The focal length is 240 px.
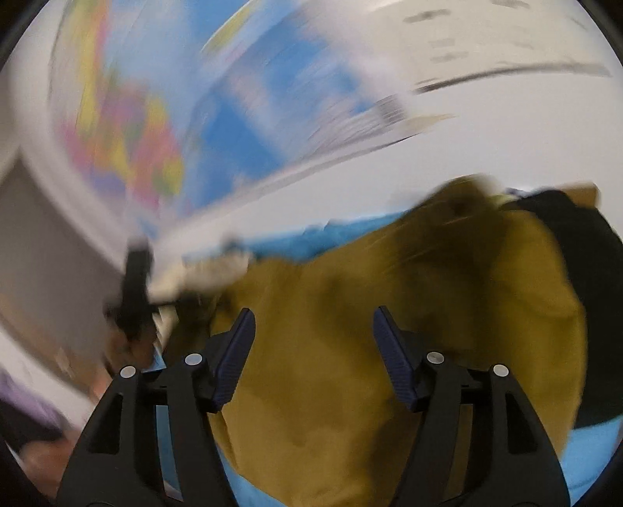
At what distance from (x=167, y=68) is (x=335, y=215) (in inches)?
13.48

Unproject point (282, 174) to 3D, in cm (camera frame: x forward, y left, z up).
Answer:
(33.5, 4.3, 11.0)

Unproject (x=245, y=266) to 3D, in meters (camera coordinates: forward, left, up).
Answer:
(0.414, 0.116, -0.026)

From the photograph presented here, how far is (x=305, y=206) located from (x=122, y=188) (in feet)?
1.769

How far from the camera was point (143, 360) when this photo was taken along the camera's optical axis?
0.248 meters

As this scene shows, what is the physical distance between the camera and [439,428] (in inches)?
1.65

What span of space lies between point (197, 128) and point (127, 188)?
15.07 inches

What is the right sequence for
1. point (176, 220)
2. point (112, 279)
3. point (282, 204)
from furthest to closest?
1. point (112, 279)
2. point (176, 220)
3. point (282, 204)

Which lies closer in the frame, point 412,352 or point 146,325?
point 412,352

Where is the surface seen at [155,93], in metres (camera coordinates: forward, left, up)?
(0.252, 0.240, 0.241)

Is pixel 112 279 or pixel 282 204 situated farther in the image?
pixel 112 279

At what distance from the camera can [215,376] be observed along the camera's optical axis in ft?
0.228

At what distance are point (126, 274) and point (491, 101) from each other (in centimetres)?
47.9

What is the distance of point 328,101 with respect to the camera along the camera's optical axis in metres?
0.227

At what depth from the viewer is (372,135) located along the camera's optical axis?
0.246 meters

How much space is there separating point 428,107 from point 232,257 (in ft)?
1.343

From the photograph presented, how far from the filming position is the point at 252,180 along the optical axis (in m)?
0.360

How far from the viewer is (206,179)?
0.386 meters

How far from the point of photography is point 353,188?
1.045ft

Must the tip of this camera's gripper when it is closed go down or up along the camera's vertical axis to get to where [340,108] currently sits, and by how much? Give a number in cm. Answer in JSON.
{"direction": "up", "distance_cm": 19.3}

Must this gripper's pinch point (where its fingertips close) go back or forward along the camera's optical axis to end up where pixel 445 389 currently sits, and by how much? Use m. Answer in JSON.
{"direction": "back", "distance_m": 0.074}

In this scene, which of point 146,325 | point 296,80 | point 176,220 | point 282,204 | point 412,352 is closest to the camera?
point 412,352

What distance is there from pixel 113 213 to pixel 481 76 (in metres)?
1.054

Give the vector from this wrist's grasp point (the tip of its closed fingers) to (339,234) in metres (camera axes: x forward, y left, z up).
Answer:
(0.240, -0.041, 0.062)

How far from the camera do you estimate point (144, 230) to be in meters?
0.670

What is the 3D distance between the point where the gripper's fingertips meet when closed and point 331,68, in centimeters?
23.2

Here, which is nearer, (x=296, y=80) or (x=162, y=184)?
(x=296, y=80)
